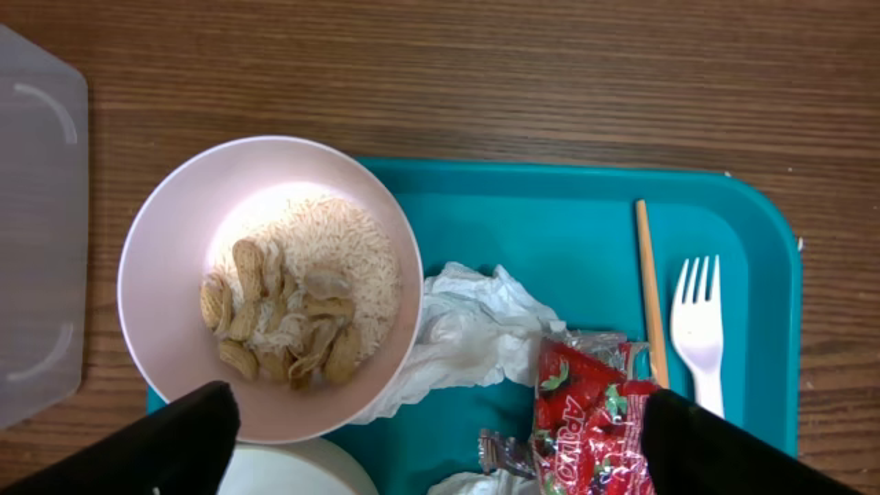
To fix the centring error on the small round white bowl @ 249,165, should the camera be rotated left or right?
left
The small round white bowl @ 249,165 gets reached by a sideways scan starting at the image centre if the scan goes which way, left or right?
left
